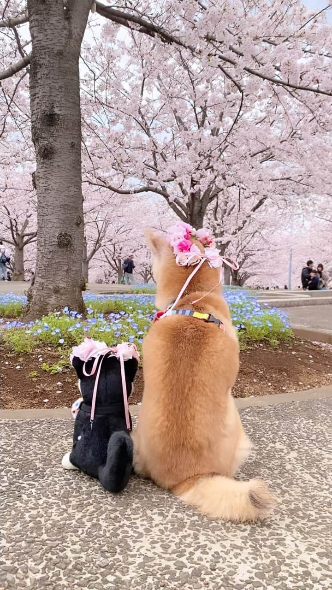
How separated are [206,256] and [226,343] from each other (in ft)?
1.34

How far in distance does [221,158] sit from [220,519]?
9931 mm

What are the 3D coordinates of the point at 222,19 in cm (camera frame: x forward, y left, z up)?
(458, -68, 336)

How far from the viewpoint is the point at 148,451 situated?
152 cm

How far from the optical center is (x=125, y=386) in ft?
5.42

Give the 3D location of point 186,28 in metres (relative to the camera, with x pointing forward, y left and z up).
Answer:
(4.87, -0.27, 3.46)

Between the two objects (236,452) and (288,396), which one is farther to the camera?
(288,396)

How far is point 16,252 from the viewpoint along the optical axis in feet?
70.1

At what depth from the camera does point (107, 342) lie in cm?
324

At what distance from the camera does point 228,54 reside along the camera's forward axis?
5.08 m

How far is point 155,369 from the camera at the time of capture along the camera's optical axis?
4.83ft

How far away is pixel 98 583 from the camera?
1043 millimetres

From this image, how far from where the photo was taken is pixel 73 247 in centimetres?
395

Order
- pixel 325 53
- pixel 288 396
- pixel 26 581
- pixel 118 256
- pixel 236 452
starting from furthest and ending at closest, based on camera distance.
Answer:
1. pixel 118 256
2. pixel 325 53
3. pixel 288 396
4. pixel 236 452
5. pixel 26 581

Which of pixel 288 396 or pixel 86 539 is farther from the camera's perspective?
pixel 288 396

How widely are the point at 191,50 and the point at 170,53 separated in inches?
83.1

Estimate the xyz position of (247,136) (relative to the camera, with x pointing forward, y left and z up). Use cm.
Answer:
(1046, -228, 443)

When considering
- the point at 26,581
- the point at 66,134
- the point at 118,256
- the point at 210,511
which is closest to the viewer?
the point at 26,581

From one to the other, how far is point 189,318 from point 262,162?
450 inches

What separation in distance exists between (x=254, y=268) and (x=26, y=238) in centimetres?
1824

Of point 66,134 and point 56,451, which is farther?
point 66,134

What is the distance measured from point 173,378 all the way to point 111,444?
0.35 metres

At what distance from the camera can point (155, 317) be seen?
5.55 ft
